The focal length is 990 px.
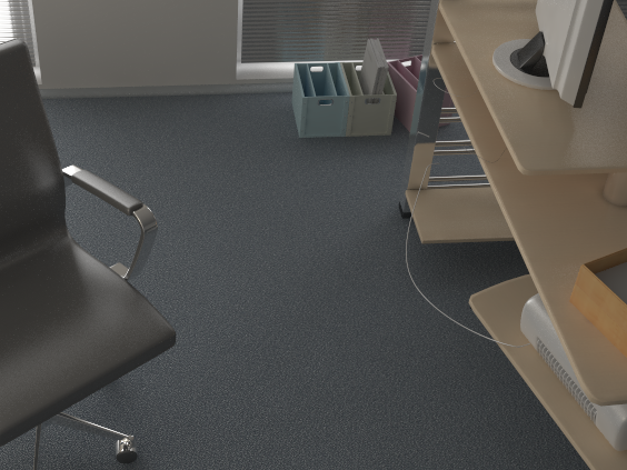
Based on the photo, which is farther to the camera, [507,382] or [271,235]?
[271,235]

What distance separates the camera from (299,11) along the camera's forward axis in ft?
13.1

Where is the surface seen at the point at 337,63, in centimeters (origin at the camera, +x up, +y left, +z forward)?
(69, -10, 397)

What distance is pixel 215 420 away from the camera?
285 cm

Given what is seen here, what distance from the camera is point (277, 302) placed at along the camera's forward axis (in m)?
3.22

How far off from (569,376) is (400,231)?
104 cm

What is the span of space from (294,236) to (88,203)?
2.46 ft

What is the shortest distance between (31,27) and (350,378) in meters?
2.02

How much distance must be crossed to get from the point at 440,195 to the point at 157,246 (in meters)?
1.00

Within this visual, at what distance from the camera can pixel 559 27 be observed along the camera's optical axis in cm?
251

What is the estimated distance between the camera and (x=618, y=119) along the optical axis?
255 cm

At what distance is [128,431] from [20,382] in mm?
643

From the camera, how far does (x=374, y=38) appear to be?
4.12m

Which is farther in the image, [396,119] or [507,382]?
[396,119]

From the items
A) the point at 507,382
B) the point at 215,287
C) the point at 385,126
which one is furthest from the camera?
the point at 385,126

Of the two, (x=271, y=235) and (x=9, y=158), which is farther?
(x=271, y=235)

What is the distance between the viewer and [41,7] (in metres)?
3.72

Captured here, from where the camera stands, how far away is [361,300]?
10.7 feet

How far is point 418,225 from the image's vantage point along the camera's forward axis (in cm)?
334

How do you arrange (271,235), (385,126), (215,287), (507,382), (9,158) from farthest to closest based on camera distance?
1. (385,126)
2. (271,235)
3. (215,287)
4. (507,382)
5. (9,158)

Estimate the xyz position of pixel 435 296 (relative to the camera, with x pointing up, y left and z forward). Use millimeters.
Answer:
(-199, -398, 3292)

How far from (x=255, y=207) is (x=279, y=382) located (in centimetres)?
80

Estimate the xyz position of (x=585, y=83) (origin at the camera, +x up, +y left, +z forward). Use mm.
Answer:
(373, -667, 2449)
